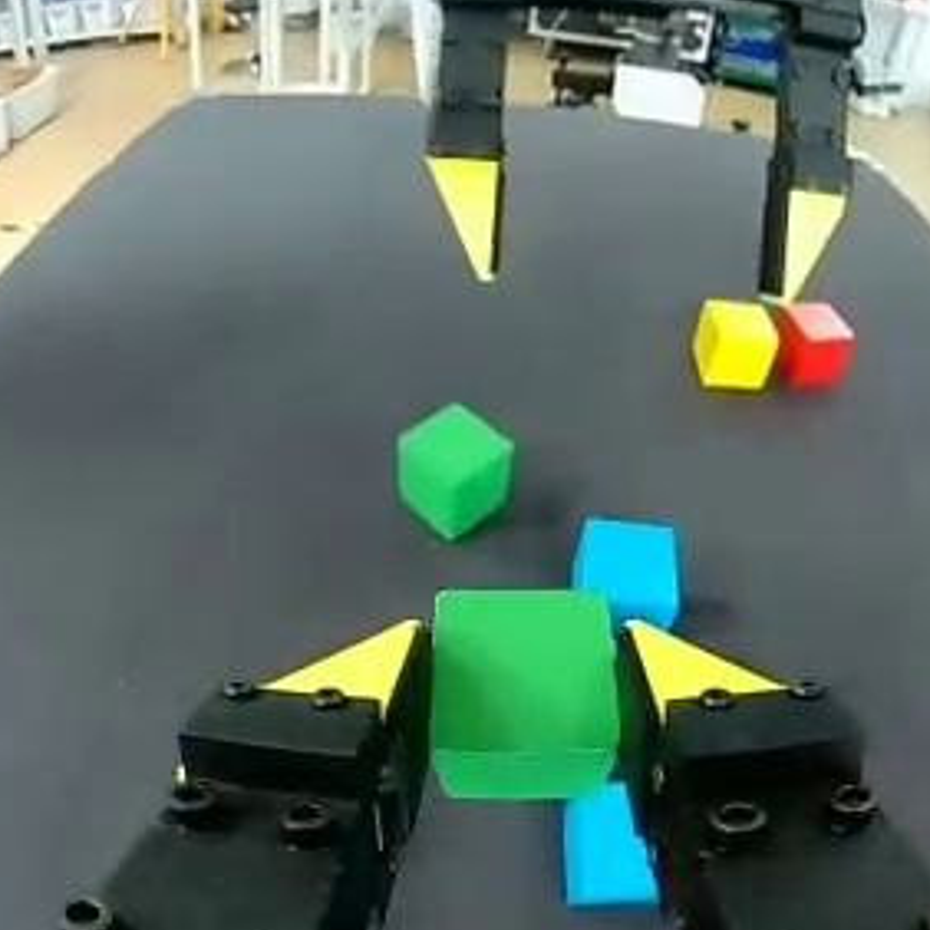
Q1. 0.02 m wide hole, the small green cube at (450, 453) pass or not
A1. Nope

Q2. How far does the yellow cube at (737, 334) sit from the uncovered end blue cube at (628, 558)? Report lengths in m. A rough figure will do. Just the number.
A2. 0.14

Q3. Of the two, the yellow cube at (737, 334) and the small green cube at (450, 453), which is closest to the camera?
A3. small green cube

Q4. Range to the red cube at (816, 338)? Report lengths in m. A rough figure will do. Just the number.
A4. 0.32

